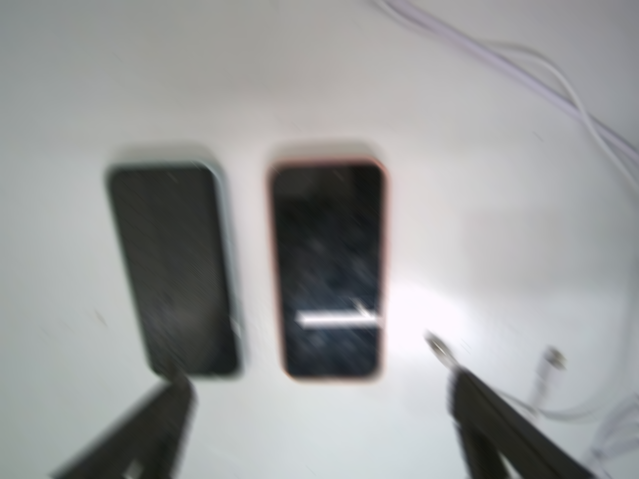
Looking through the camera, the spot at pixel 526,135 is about 0.141 meters away.
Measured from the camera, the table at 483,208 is 0.154 meters away.
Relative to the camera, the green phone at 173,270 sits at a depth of 0.181 meters.
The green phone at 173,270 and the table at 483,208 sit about 0.197 meters from each other.
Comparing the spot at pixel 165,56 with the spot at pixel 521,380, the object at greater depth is the spot at pixel 521,380.
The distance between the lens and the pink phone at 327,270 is 0.171 meters.
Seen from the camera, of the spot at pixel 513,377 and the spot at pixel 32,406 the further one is the spot at pixel 32,406.
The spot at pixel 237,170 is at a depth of 0.159 meters.
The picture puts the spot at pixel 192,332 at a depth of 0.193 meters.
